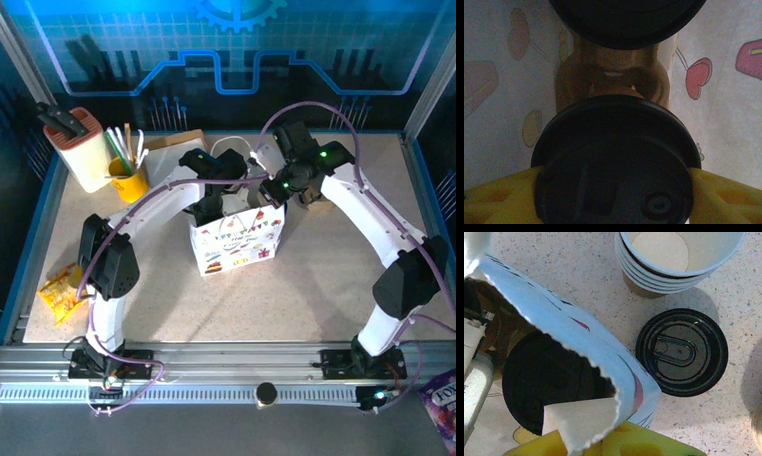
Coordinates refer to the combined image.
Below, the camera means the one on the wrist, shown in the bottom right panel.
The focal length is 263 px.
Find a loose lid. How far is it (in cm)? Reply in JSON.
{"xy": [682, 352], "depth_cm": 28.0}
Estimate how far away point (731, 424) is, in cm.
29.7
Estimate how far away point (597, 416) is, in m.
0.08
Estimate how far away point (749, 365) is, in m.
0.30
